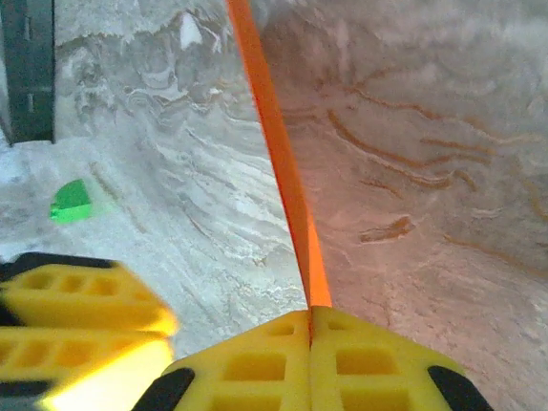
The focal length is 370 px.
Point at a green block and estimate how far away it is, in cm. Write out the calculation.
Pixel: (71, 206)
Edge pixels: (64, 185), (73, 221)
Size in pixels = √((73 − 64)² + (221 − 185)²) = 37 px
Real size ≈ 3.7 cm
Depth = focal length × real size ÷ size in pixels = 370 × 3.7 ÷ 37 = 37.0 cm
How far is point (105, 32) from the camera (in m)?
0.275
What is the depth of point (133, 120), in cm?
26.9
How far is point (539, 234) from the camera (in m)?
0.100
